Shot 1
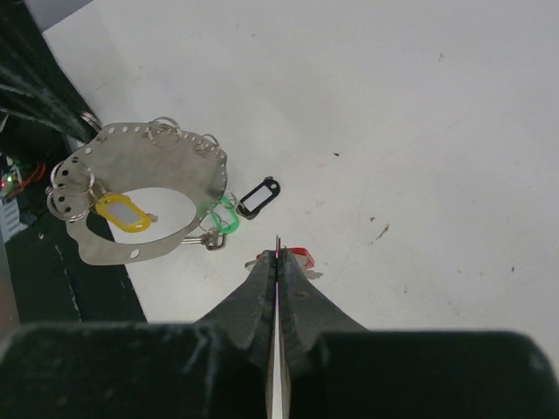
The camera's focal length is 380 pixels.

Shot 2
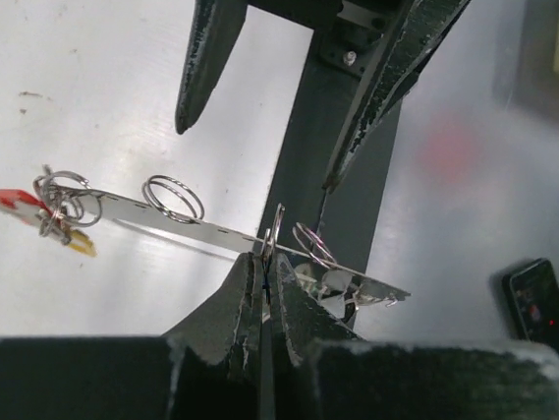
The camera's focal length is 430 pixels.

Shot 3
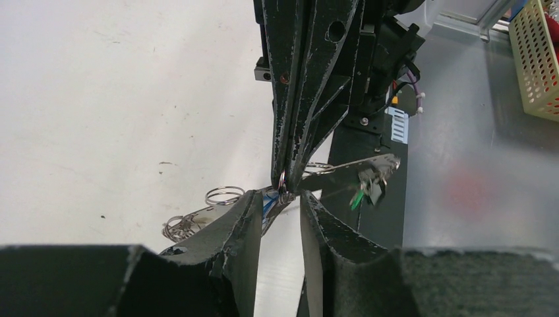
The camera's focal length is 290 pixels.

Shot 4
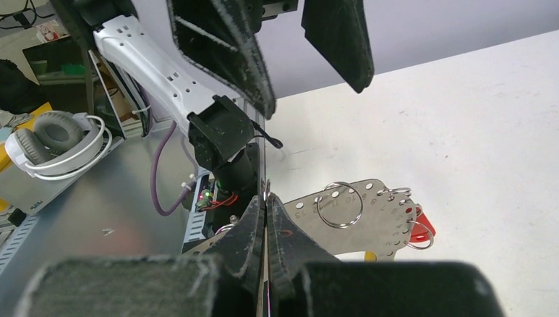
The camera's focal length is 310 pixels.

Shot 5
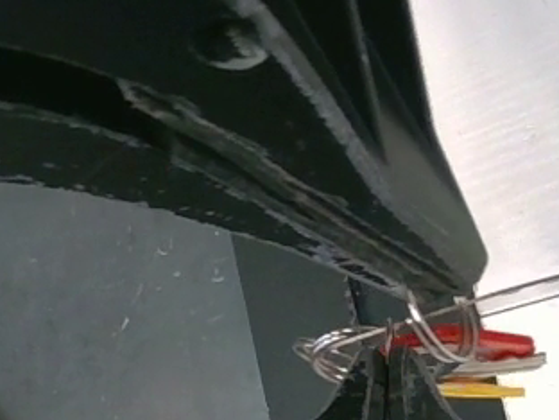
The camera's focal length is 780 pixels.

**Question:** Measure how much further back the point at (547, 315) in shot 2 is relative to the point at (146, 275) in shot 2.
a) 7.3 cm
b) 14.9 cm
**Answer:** b) 14.9 cm

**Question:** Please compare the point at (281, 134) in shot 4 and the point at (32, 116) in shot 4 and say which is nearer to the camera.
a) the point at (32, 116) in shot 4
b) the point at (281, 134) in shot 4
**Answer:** b) the point at (281, 134) in shot 4

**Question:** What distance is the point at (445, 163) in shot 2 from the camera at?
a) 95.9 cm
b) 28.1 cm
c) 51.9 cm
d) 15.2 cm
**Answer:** c) 51.9 cm

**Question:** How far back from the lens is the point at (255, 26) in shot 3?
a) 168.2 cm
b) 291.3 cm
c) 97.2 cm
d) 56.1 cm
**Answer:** d) 56.1 cm

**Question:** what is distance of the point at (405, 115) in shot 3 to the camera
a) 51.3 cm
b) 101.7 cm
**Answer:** a) 51.3 cm

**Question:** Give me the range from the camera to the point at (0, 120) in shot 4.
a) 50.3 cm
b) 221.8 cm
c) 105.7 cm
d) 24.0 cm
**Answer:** b) 221.8 cm

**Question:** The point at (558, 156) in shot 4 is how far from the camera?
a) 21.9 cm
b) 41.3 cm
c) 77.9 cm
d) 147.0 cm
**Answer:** b) 41.3 cm

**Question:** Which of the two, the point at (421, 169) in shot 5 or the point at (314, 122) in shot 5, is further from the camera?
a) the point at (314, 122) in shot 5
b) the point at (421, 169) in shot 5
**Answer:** b) the point at (421, 169) in shot 5

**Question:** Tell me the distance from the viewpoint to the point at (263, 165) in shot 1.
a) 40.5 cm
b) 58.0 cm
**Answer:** a) 40.5 cm

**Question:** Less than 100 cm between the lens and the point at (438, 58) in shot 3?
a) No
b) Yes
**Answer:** b) Yes

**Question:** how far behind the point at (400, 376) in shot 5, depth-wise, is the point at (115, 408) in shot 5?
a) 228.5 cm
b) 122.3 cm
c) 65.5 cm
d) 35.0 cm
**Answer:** d) 35.0 cm

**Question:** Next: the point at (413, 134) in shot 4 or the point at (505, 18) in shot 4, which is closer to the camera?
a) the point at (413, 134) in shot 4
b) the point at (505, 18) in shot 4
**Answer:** a) the point at (413, 134) in shot 4

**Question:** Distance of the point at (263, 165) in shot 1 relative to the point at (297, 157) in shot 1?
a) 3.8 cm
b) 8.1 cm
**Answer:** a) 3.8 cm

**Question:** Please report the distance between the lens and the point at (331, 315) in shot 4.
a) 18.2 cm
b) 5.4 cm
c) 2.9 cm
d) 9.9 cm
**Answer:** c) 2.9 cm

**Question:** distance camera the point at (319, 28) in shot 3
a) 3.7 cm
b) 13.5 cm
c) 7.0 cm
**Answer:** b) 13.5 cm

